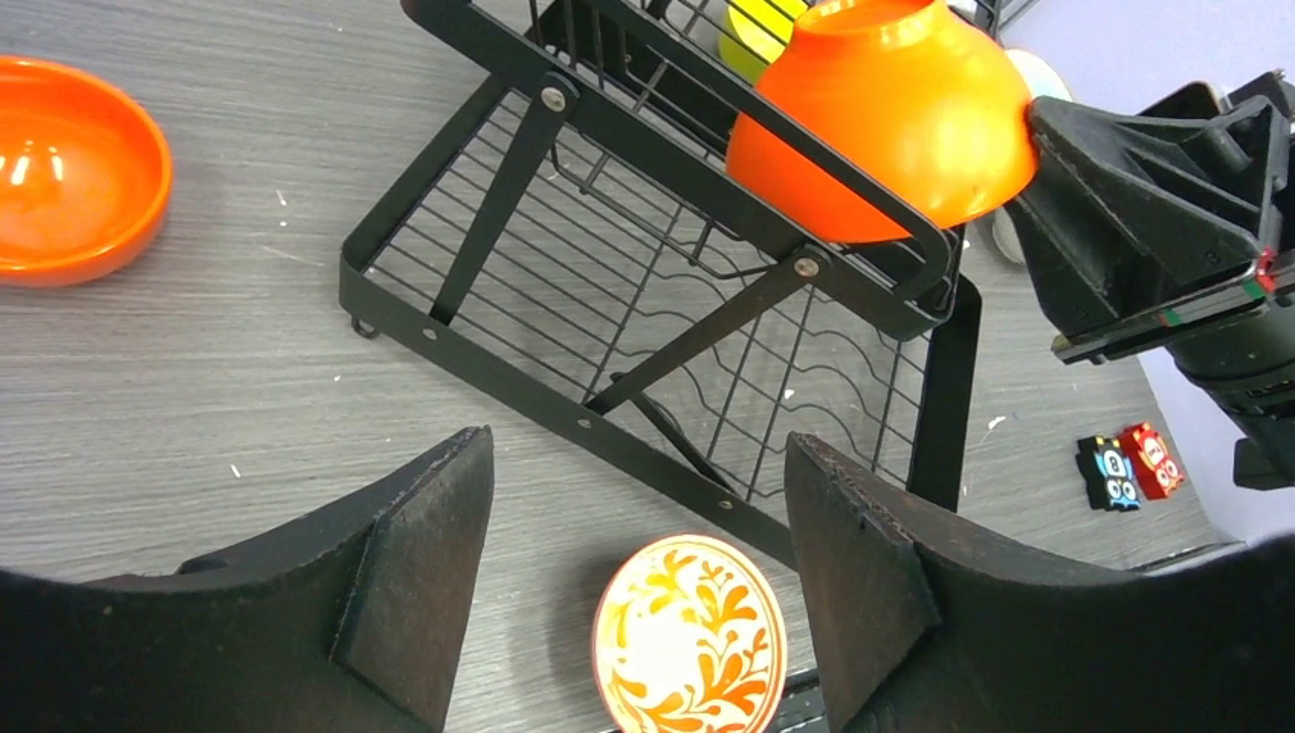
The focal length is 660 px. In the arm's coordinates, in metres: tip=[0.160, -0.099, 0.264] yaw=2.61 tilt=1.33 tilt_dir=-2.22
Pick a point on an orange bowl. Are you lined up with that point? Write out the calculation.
Orange bowl: at (83, 144)
Going straight down, the gripper lands at: (439, 578)
Offset right in the picture ≈ -0.206 m
Offset up in the picture ≈ 0.192 m
Picture right, in the arm's axes = (cos(yaw), sin(yaw)) = (cos(2.61), sin(2.61)) = (-0.862, 0.507)
Picture up, in the arm's axes = (-sin(yaw), cos(yaw)) = (-0.507, -0.862)
Move = offset right * picture right + offset up * picture up = -0.206 * (-0.862, 0.507) + 0.192 * (-0.507, -0.862) = (0.080, -0.270) m
Target = tip + move = (0.160, -0.099) + (0.080, -0.270) = (0.240, -0.369) m
Distance to move = sqrt(0.080^2 + (-0.270)^2) = 0.282 m
Lined up (within 0.02 m)? 0.282 >= 0.02, so no
